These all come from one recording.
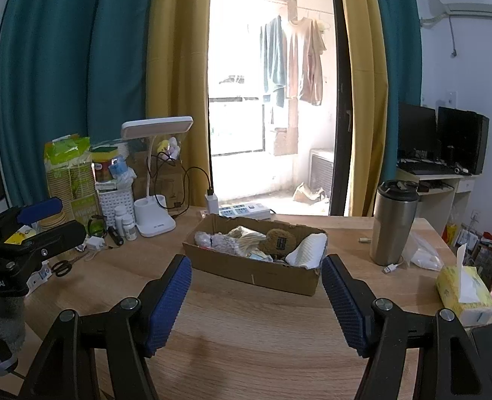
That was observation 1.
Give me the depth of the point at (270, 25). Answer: 143.3cm
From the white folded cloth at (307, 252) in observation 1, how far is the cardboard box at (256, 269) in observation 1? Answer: 9.0cm
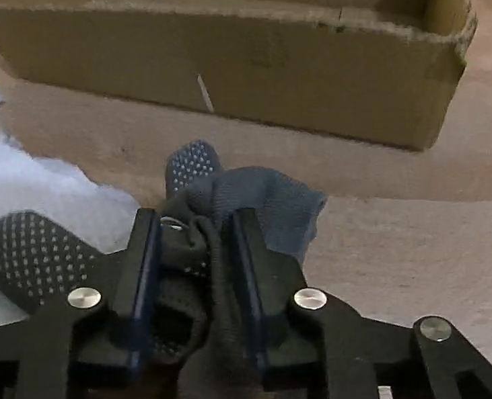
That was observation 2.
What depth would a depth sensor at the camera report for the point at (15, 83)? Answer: 24.3cm
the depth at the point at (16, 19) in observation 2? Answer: 17.8cm
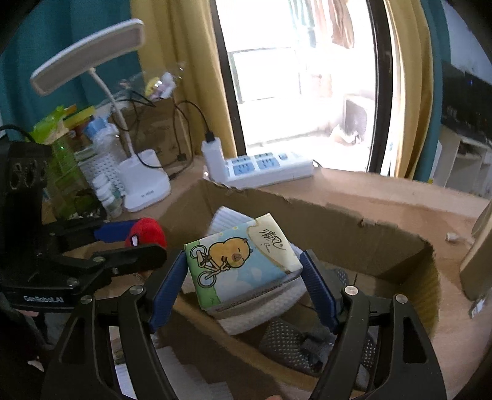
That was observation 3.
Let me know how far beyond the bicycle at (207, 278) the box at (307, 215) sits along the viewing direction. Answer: 6.4cm
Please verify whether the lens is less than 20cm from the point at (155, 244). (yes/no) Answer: yes
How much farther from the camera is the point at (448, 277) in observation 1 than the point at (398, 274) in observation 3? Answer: 14.7cm
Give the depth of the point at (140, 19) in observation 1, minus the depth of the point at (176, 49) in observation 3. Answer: 23.0cm
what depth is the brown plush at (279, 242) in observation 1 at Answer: 44.7cm
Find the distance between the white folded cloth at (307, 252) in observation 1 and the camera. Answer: 37.5cm
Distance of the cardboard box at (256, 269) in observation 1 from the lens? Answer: 38.1cm
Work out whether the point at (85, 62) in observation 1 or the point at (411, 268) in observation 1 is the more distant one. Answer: the point at (85, 62) in observation 1
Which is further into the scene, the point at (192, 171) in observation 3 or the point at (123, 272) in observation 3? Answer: the point at (192, 171) in observation 3
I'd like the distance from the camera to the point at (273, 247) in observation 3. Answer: 11.0cm
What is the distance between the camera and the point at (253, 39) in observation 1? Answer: 161.2cm
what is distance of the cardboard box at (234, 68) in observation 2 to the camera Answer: 16.8cm
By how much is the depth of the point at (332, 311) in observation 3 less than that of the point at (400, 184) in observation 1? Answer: 31.5cm
